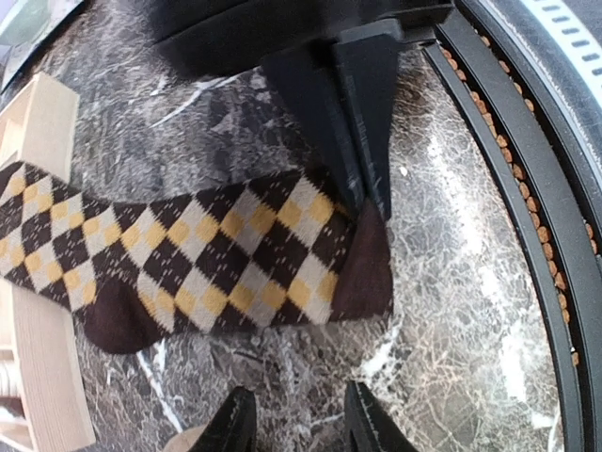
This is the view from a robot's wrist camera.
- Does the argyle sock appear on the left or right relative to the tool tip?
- Left.
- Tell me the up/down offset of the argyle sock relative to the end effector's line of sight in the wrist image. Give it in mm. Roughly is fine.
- 12 millimetres up.
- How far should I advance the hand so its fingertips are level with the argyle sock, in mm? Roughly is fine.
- 73 millimetres.
